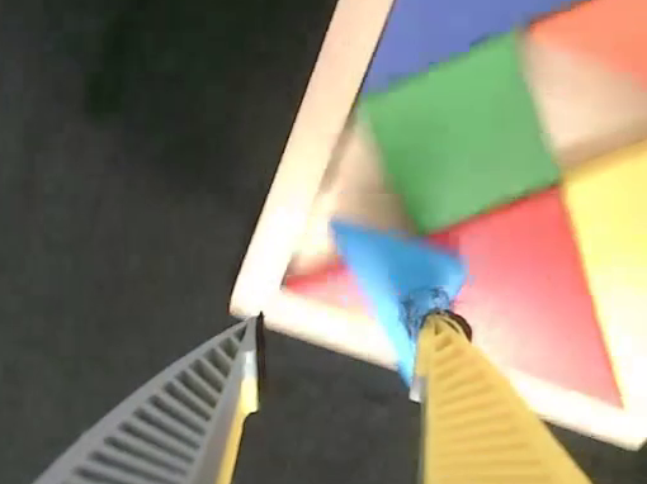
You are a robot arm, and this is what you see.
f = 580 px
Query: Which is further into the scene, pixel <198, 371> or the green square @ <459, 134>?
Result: The green square @ <459, 134>.
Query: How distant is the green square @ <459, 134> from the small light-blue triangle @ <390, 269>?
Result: Around 3.4 centimetres.
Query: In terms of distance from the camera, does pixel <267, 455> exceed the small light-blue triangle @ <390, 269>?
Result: Yes.
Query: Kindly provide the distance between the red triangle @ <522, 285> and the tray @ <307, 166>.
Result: Around 6.0 centimetres.
